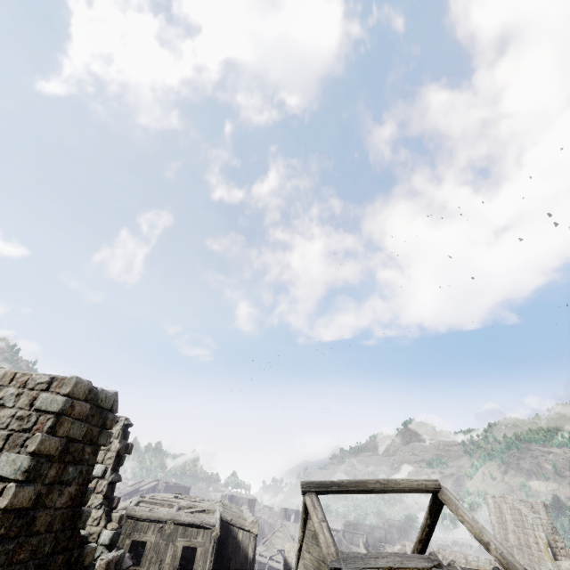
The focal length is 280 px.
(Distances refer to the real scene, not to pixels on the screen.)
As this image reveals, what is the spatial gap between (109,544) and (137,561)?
10.8 m

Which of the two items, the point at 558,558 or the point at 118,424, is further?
the point at 558,558

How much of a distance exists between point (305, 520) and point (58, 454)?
8.54 meters

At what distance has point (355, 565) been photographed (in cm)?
703

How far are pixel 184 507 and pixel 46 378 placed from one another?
13.9 metres

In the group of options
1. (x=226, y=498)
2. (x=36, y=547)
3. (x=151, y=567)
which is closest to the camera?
(x=36, y=547)

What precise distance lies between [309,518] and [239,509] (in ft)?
50.1

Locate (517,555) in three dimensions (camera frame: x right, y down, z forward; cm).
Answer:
(2300, 2669, 2814)

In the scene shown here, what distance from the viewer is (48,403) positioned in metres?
6.20

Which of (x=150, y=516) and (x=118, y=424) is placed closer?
(x=118, y=424)

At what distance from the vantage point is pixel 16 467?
5.51 m

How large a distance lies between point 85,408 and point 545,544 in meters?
38.1

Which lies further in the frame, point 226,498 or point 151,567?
point 226,498

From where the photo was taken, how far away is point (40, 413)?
6.12 metres

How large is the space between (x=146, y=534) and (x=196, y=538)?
2.32m

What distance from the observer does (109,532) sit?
9.24 metres

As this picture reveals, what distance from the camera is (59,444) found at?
242 inches

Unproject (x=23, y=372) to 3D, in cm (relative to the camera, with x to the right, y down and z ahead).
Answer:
(-616, 207, 672)

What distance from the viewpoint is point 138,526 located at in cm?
1358

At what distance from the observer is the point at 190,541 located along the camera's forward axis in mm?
13539

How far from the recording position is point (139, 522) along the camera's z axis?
539 inches

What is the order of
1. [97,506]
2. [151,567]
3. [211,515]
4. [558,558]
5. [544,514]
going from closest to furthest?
[97,506], [151,567], [211,515], [558,558], [544,514]

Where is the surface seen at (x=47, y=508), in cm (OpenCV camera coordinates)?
(-503, 472, 604)
